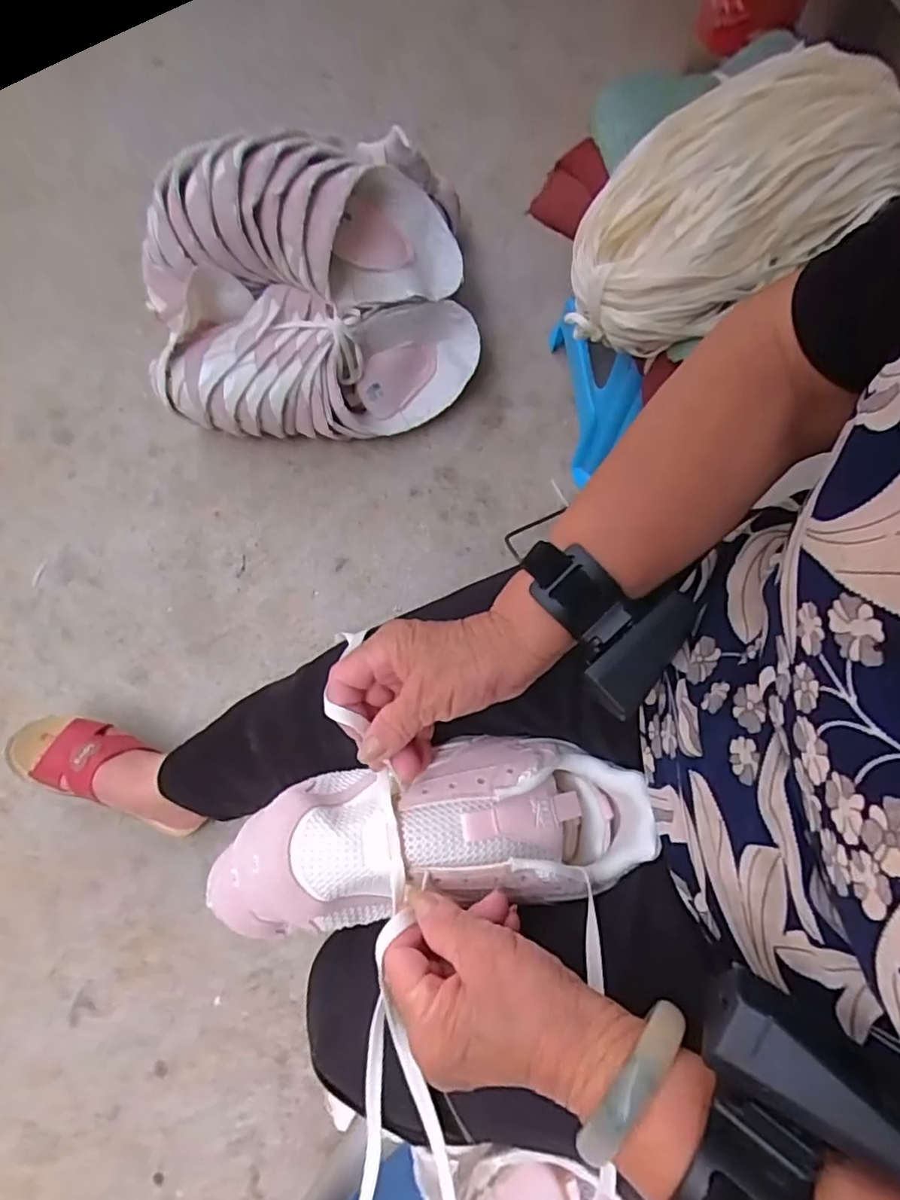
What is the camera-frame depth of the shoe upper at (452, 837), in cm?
35.8
